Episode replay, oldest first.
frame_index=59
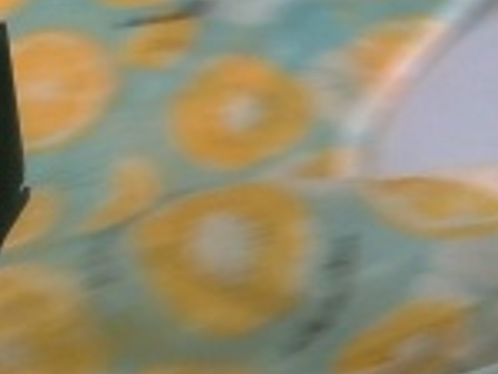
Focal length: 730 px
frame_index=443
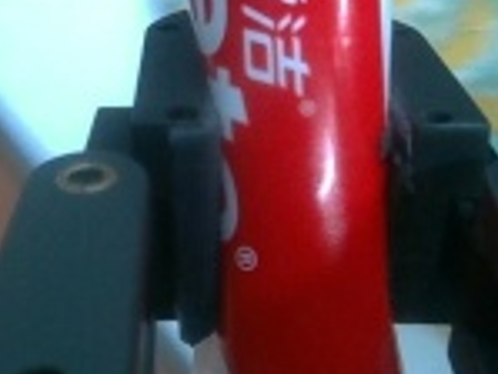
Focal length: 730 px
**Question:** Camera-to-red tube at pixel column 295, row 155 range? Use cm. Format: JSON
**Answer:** {"result_cm": 8.6}

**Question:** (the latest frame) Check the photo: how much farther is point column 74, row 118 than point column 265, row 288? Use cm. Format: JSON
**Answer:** {"result_cm": 22.2}

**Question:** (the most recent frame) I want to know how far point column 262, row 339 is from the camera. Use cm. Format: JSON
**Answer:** {"result_cm": 9.0}

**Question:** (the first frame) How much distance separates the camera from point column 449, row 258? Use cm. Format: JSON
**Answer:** {"result_cm": 16.6}

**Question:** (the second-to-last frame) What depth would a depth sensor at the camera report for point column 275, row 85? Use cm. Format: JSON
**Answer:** {"result_cm": 24.3}

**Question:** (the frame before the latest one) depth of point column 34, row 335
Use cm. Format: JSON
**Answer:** {"result_cm": 18.1}

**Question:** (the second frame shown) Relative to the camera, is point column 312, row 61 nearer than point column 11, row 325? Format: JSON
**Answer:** {"result": false}

